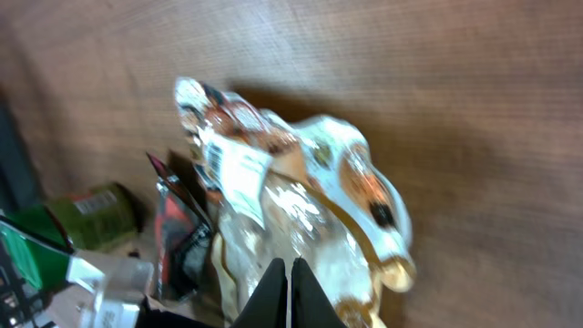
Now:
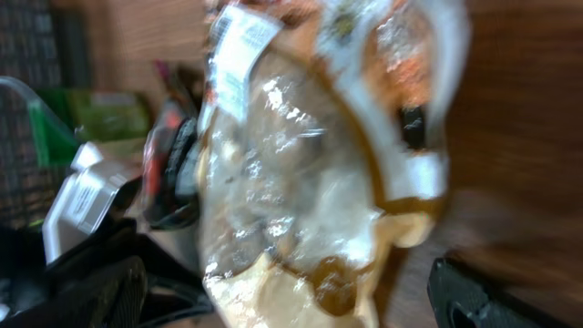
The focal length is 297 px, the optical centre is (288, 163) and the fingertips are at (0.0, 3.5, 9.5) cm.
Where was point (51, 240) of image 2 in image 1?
out of view
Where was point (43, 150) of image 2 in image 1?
[31, 268]
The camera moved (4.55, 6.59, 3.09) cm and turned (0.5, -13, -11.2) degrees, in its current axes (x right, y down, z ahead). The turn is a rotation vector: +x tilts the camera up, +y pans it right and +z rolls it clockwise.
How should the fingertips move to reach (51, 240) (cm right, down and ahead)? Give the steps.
In image 1: out of view, so can't triangulate
Depth ≈ 18.2 cm
Right of the camera ≈ -14.8 cm
Down from the camera ≈ 4.8 cm
From the fingertips = (right, down, depth) - fingertips = (-14.8, 4.8, 18.2) - (0.0, 3.5, 9.5) = (-14.8, 1.3, 8.7) cm
Between the fingers? no
